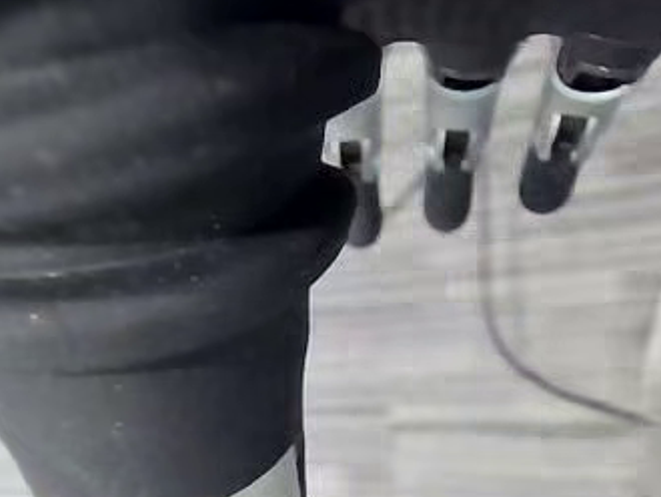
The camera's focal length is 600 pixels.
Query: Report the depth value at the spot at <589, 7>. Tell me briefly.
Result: Roughly 7.5 cm.
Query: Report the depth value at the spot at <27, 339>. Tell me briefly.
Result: Roughly 5.6 cm.
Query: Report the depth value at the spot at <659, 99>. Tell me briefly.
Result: Roughly 58.2 cm.
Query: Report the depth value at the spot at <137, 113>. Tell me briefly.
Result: Roughly 4.9 cm.
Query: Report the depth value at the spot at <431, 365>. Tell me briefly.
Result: Roughly 65.4 cm.
